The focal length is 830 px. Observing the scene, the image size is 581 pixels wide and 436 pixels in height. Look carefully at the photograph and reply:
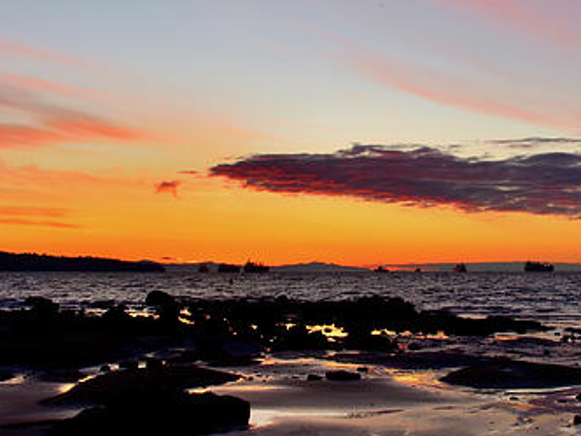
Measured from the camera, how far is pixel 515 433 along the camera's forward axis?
1737 cm

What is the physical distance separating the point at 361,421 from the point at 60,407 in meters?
7.73

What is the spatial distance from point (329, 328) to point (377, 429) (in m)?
42.3

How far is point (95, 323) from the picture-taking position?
51.3 meters

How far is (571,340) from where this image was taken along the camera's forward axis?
45363 millimetres

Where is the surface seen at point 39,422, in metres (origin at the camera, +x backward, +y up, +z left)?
(-19.49, -4.56, 5.45)

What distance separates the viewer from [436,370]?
105 ft

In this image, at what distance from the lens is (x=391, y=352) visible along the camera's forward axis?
3992cm

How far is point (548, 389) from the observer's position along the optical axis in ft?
83.2

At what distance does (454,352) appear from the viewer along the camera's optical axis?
38.7 m

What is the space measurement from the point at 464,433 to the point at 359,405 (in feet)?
16.5

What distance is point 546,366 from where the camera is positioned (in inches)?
1115

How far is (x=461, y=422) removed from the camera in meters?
19.0

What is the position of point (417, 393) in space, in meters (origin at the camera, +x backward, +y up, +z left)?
(-24.94, -5.30, -3.89)

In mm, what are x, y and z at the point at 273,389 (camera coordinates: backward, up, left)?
(-25787, -5246, 392)
